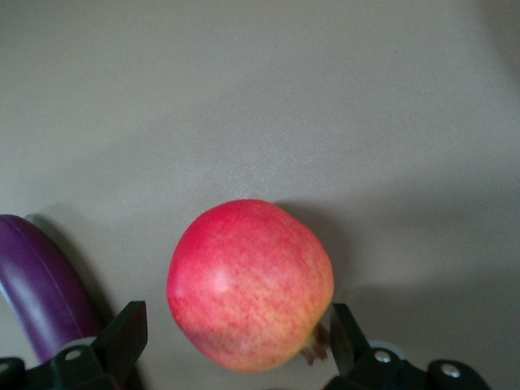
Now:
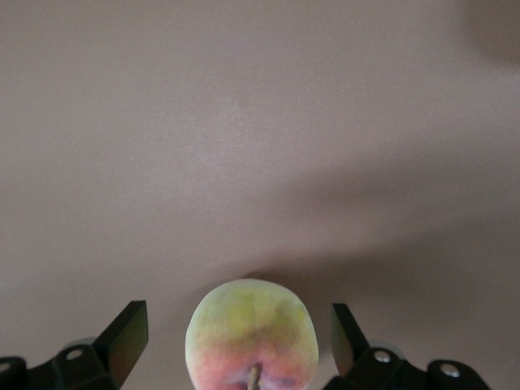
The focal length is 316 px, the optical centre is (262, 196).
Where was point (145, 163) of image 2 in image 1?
[152, 256]
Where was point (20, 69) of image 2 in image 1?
[40, 155]
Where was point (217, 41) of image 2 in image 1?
[230, 130]
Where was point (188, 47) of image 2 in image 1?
[201, 136]
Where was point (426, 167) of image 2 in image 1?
[477, 282]
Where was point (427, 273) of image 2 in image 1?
out of view
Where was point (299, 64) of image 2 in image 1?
[319, 156]
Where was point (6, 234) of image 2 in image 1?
[13, 320]
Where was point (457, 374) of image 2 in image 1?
on the gripper
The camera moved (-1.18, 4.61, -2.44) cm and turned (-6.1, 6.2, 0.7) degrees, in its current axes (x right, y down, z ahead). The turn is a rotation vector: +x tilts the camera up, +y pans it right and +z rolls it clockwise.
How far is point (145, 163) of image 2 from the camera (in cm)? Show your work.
Same point in image 1: (152, 256)
Lens distortion: small
Without the rotation = (152, 256) rotated by (6.1, -6.2, -0.7) degrees = (115, 225)
Shift in y = 225 - 163 = 62 px
Pixels from centre = 225 - 196 = 29 px
Depth = (focal length * move down - pixels from centre * move ahead) / shift = (316 * 4.61 - 29 * (-2.44)) / 62 = (1456.76 - (-70.76)) / 62 = 1527.52 / 62 = 24.6 cm
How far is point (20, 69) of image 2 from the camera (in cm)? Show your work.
Same point in image 1: (40, 155)
Lens distortion: small
Without the rotation = (40, 155) rotated by (6.1, -6.2, -0.7) degrees = (-22, 118)
Shift in y = 118 - 69 = 49 px
Pixels from centre = 118 - 196 = -78 px
Depth = (focal length * move down - pixels from centre * move ahead) / shift = (316 * 4.61 - (-78) * (-2.44)) / 49 = (1456.76 - 190.32) / 49 = 1266.44 / 49 = 25.8 cm
